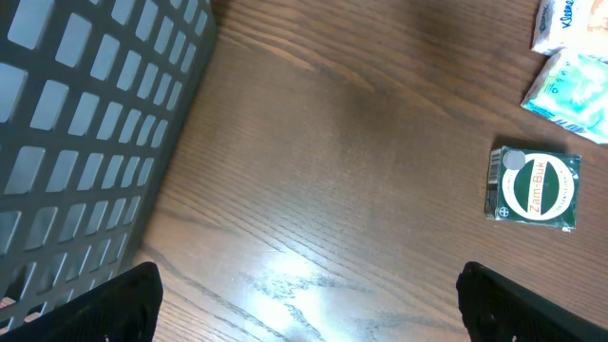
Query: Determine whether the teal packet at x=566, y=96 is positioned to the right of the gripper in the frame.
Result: yes
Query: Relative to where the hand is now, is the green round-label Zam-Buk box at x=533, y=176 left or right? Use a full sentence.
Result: The lateral correction needed for the green round-label Zam-Buk box at x=533, y=176 is to the right.
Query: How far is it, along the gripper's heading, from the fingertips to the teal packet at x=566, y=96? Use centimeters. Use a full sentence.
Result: Depth-wise, along the approach, the teal packet at x=566, y=96 lies in front of the fingers by 18.5 cm.
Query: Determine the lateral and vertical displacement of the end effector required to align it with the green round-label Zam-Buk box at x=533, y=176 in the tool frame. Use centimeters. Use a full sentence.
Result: Aligning the claw with the green round-label Zam-Buk box at x=533, y=176 in the tool frame takes 19.1 cm to the right and 4.4 cm down.
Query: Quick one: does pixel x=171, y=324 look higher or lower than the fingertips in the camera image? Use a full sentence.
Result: In the camera image, pixel x=171, y=324 appears lower than the fingertips.
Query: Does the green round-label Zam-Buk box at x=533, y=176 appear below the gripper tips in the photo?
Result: No.
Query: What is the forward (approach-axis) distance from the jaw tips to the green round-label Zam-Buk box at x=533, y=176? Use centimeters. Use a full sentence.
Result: The forward offset of the green round-label Zam-Buk box at x=533, y=176 from the gripper's fingertips along the gripper's axis is 15.9 cm.
